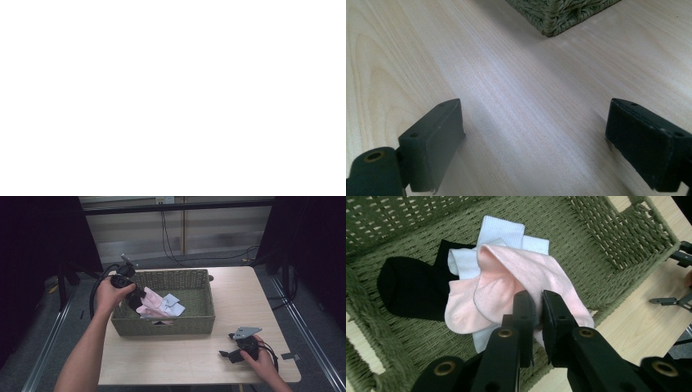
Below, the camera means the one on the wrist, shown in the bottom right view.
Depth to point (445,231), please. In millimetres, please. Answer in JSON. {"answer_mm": 275}
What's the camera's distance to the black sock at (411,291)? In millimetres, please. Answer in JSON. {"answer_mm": 236}
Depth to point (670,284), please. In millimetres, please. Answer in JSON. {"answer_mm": 387}
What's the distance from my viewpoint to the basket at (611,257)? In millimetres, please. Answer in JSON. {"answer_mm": 340}
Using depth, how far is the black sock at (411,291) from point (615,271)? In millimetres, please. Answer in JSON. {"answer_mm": 352}
